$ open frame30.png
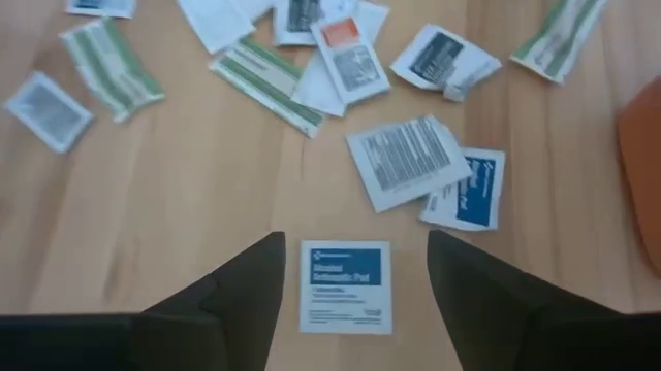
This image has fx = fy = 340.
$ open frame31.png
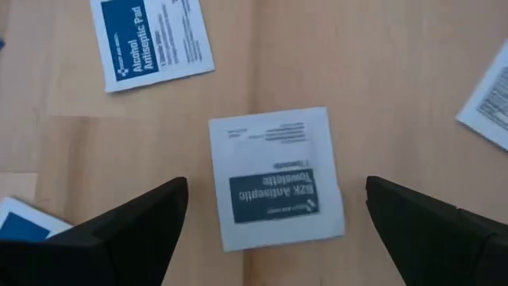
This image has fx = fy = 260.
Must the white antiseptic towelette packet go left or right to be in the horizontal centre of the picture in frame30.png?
left
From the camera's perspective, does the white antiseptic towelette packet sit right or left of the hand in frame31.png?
left
